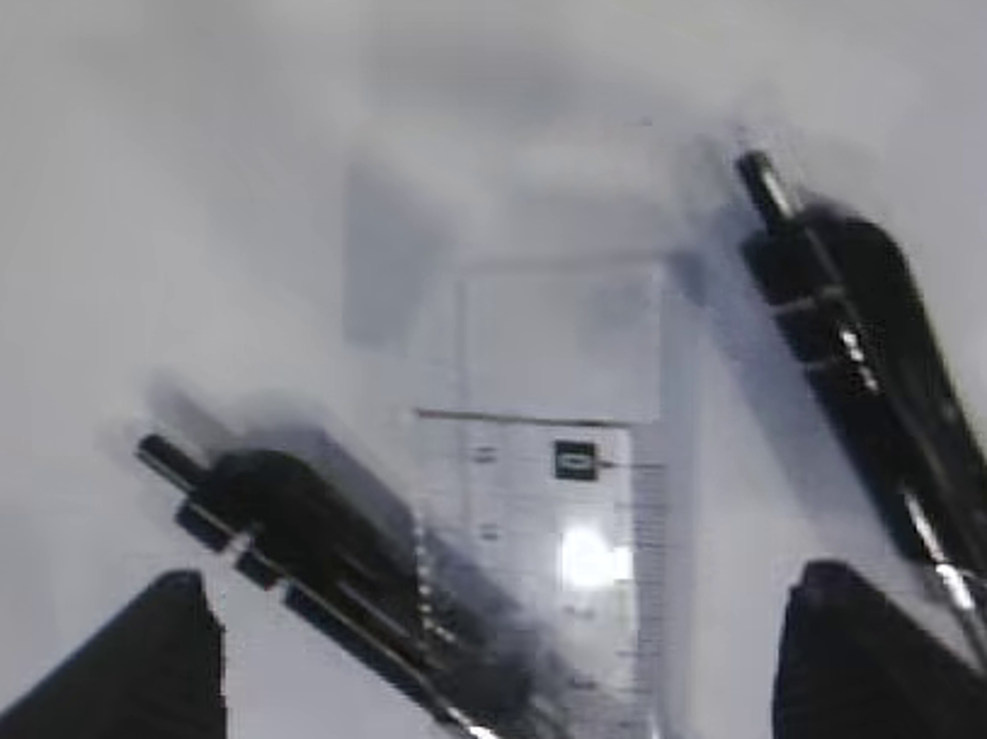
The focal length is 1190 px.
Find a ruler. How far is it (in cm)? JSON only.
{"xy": [549, 505], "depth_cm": 13.8}
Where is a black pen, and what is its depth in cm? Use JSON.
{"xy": [833, 277], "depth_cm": 13.4}
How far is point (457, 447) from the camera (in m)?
0.14
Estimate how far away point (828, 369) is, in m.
0.14
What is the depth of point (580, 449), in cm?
13.5
